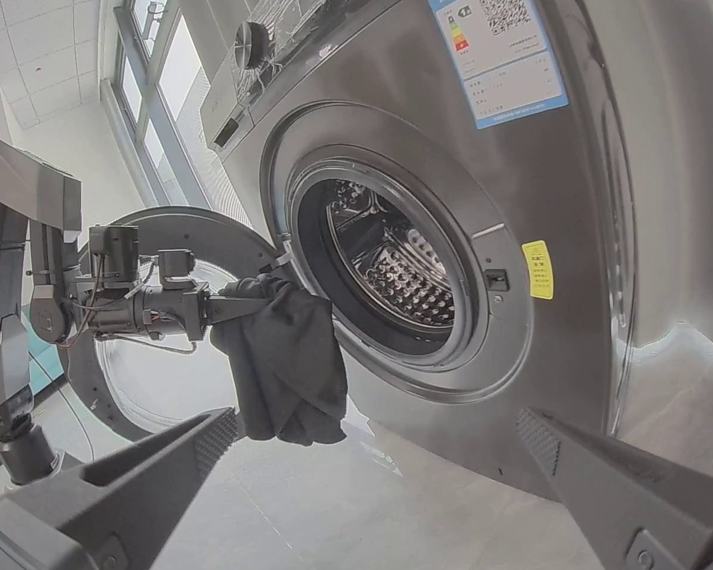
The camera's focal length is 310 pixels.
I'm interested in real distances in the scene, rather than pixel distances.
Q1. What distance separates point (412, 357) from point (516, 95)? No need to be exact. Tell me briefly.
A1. approx 0.38 metres

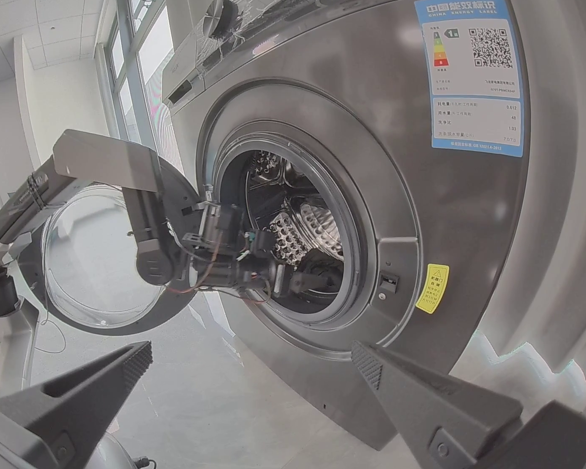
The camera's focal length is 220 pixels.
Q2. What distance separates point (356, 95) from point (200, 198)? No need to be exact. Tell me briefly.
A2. approx 0.38 metres

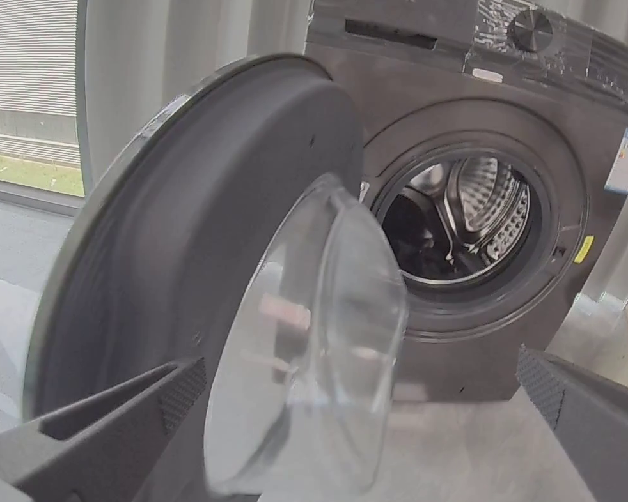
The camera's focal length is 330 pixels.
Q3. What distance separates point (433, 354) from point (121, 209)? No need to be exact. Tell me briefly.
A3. approx 0.67 metres

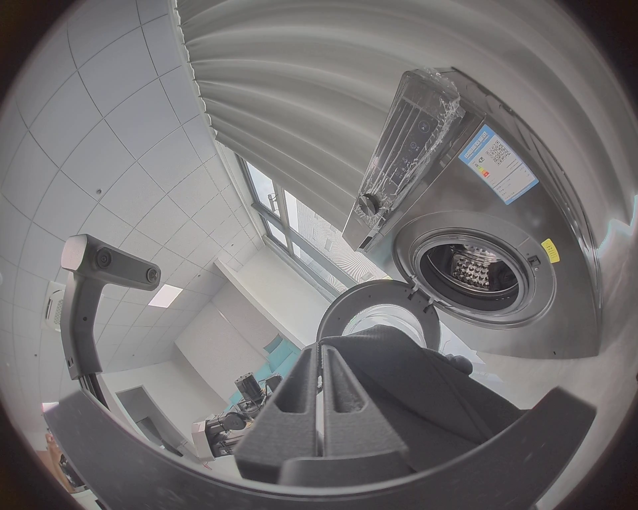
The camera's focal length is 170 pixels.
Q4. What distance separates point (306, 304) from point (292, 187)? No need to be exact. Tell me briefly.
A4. approx 3.18 metres

